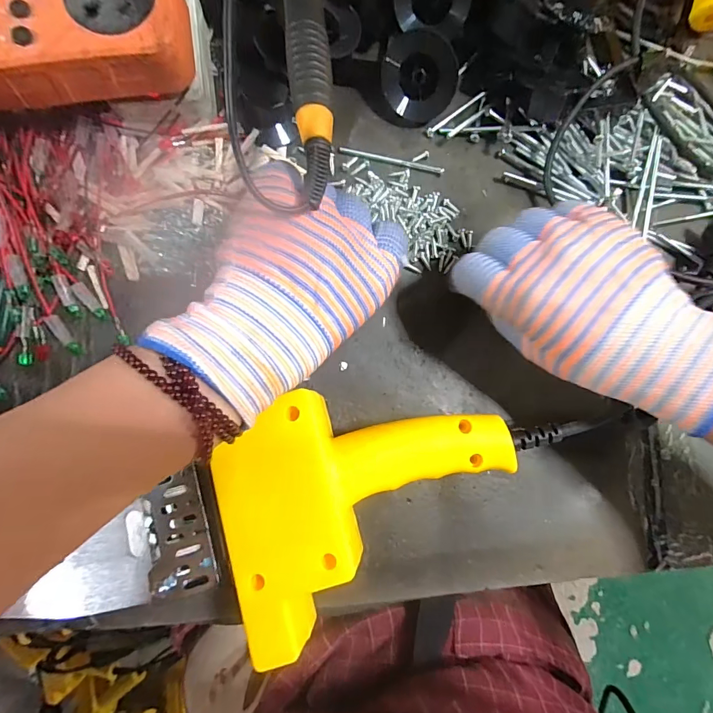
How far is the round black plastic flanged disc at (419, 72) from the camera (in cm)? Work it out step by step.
Edges: (419, 28), (419, 127)
Physical size ~ 6.4 cm
Apparent size = 127 - 28 = 99 px
Focal length ~ 410 px
Distance from the camera = focal length * physical size / apparent size = 410 * 6.4 / 99 = 26.5 cm
